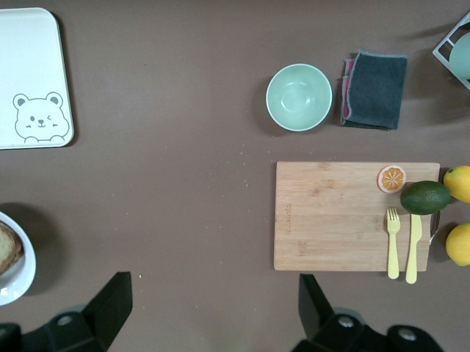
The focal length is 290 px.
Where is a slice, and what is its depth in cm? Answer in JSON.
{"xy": [392, 176], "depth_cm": 56.8}
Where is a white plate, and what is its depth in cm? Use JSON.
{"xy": [17, 279], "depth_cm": 59.6}
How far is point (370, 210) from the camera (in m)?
0.58
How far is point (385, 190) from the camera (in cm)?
57.4
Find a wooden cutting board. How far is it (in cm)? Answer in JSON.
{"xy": [330, 227], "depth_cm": 59.5}
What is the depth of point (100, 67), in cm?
56.5
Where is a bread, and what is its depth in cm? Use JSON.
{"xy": [12, 252], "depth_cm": 58.4}
